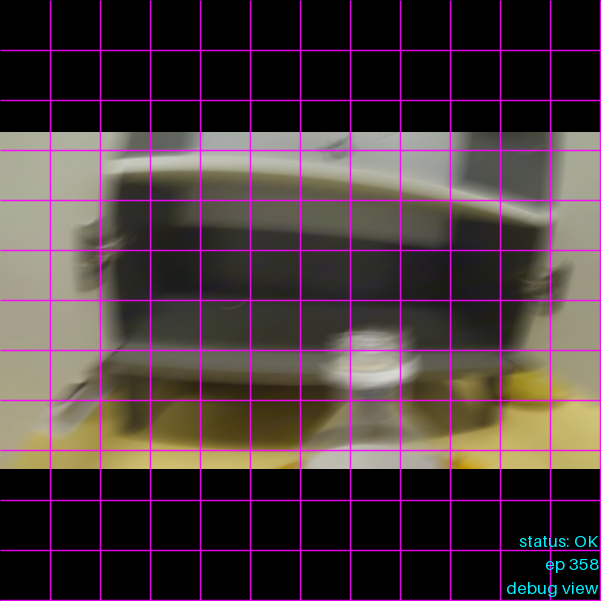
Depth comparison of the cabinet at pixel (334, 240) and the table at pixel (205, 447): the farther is the cabinet.
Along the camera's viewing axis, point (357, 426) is 10.2 centimeters out.
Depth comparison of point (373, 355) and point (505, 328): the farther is point (505, 328).
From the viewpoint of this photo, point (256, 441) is 32.6 centimeters away.
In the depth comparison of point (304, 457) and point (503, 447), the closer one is point (304, 457).
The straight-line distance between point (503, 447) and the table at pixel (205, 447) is 36.7 centimeters.
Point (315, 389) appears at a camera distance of 43.1 centimeters.
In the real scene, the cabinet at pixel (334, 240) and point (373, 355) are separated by 41.2 centimeters, point to point.
